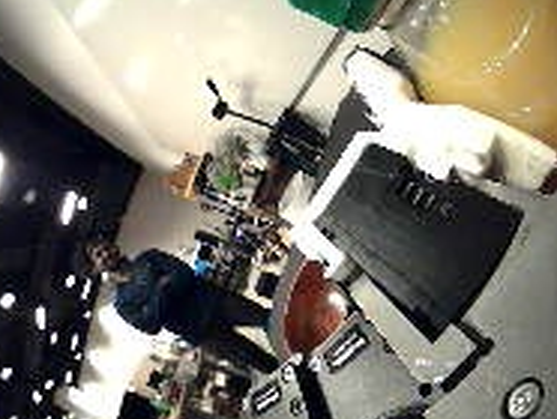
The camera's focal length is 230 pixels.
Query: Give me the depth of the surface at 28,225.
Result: Approximately 2.419 m.
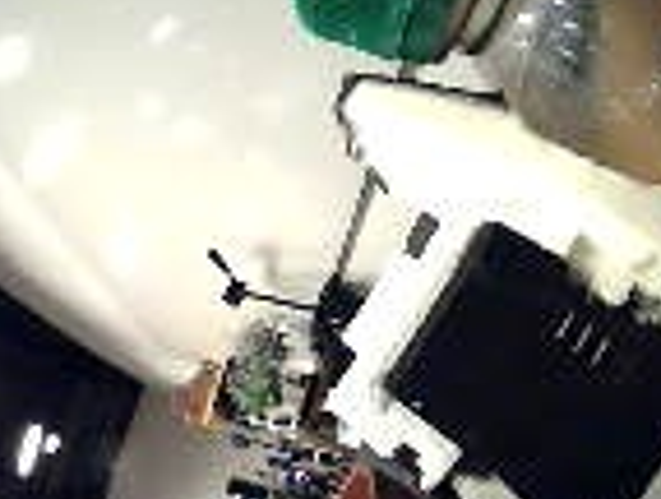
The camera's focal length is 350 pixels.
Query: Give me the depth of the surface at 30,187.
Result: Approximately 1.196 m.
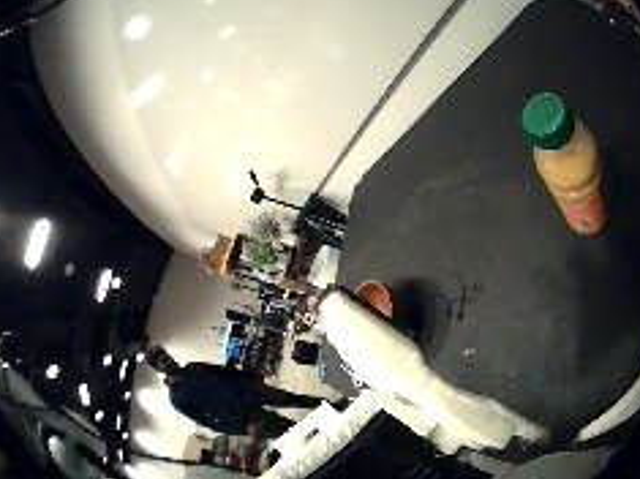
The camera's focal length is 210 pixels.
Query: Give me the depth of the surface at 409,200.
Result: Approximately 0.577 m.
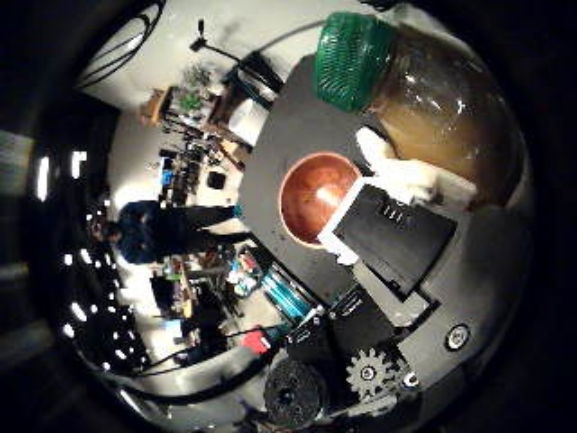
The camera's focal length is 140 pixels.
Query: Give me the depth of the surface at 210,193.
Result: Approximately 3.226 m.
